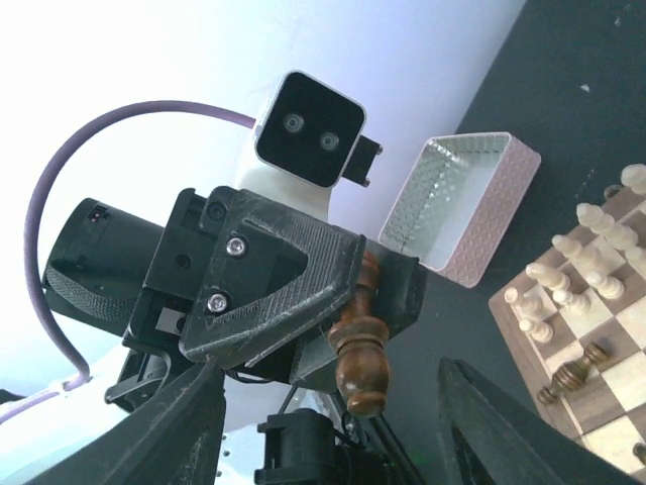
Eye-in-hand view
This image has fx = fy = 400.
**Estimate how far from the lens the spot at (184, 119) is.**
around 0.578 m

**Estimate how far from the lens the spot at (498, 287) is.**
around 0.417 m

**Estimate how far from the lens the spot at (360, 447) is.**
around 0.480 m

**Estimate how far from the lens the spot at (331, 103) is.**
around 0.175 m

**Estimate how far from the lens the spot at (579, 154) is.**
around 0.393 m

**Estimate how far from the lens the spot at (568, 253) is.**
around 0.303 m

